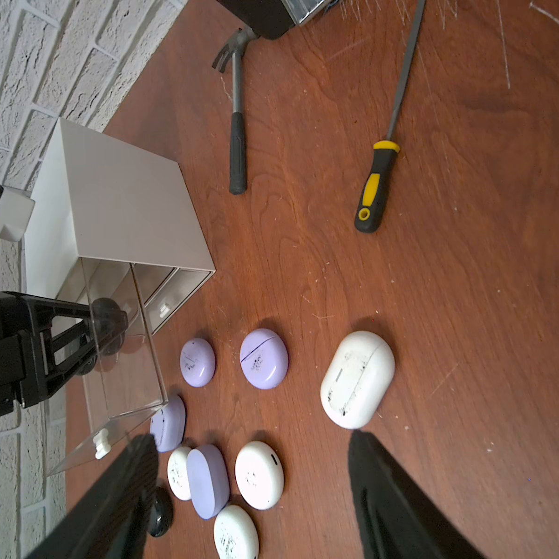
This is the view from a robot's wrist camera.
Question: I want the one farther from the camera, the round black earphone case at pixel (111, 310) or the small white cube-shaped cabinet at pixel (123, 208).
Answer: The small white cube-shaped cabinet.

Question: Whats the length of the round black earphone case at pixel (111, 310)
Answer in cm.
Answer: 4.8 centimeters.

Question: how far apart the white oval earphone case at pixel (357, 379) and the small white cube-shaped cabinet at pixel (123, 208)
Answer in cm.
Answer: 26.4 centimeters.

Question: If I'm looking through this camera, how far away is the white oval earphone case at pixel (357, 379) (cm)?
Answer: 21.0 centimeters.

